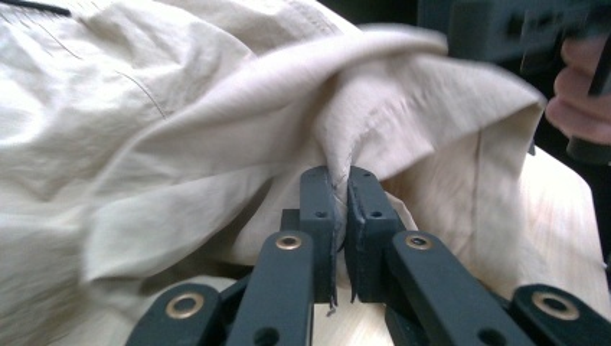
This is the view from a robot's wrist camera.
| shorts position in the image | (216, 108) |
